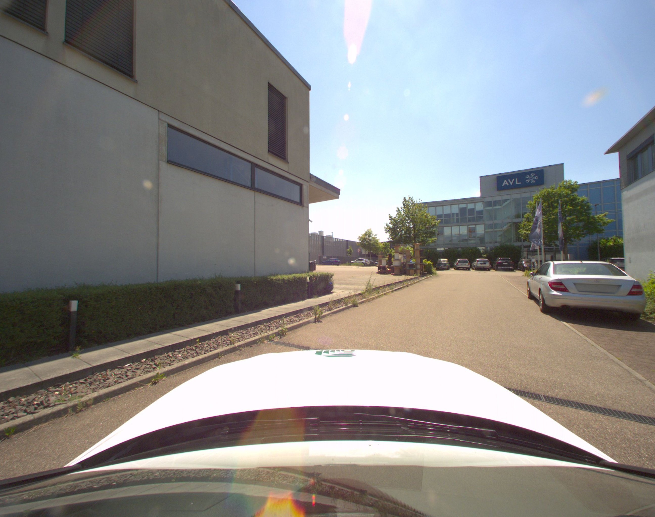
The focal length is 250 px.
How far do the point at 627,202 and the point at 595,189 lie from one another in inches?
929

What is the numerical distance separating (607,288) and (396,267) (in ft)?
56.6

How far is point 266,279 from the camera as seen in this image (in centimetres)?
694

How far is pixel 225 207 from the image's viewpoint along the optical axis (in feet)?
23.7

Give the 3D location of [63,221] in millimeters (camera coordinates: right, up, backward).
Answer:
(-4815, 629, -4398)

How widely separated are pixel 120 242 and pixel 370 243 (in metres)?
41.8

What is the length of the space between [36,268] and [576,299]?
11.0 meters

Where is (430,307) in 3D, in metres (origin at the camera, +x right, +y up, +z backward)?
(3.17, -1.59, -7.85)

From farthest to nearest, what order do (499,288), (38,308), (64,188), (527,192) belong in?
(527,192) > (499,288) > (64,188) > (38,308)

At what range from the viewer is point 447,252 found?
38.5 meters

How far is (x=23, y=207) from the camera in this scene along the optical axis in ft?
13.2

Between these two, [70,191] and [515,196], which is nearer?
[70,191]

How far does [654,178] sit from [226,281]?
22082 millimetres

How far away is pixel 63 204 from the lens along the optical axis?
440 cm

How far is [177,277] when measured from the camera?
19.9 feet

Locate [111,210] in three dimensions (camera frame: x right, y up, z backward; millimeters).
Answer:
(-4487, 926, -4975)

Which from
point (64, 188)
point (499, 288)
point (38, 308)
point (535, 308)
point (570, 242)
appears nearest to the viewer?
point (38, 308)

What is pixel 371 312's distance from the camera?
7.19 m

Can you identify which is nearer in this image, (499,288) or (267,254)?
(267,254)

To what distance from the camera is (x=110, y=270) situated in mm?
4965

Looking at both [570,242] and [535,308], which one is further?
[570,242]

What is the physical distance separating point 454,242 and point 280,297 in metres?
40.3

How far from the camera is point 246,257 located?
786 cm
